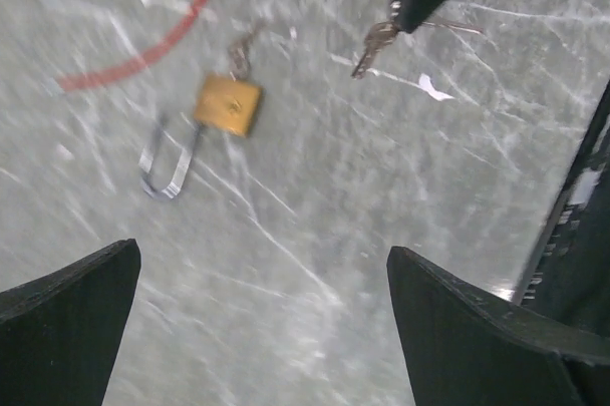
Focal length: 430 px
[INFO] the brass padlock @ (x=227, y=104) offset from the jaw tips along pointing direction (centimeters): 23.4
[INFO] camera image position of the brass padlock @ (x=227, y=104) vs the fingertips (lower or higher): higher
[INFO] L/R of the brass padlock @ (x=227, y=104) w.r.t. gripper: left
